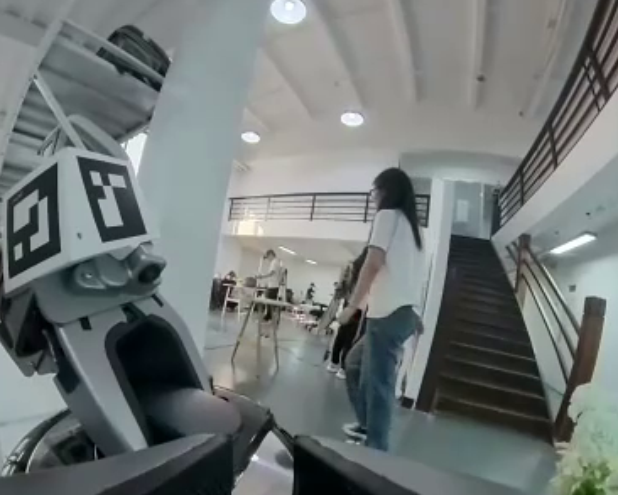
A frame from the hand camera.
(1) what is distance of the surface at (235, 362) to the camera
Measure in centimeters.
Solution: Approx. 254 centimeters.
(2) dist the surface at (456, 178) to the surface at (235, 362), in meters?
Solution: Approx. 7.05 meters.
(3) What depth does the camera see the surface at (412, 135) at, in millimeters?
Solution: Approx. 6661 millimeters.
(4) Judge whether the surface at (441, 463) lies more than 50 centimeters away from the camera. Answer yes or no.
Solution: Yes.
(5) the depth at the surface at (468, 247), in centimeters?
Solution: Approx. 528 centimeters.
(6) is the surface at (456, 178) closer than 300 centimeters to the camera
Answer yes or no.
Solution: No.
